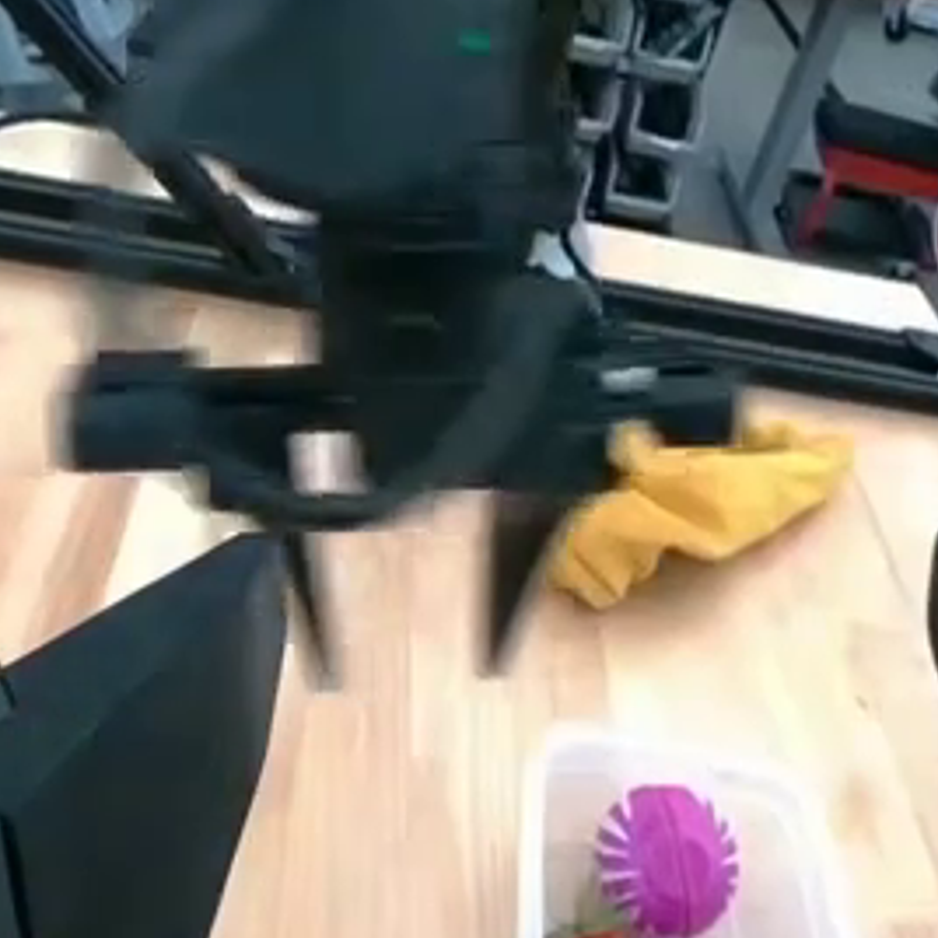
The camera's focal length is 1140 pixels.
In reality, the pink fruit is 0.053 m wide.
The pink fruit lies at roughly 0.421 m from the camera.
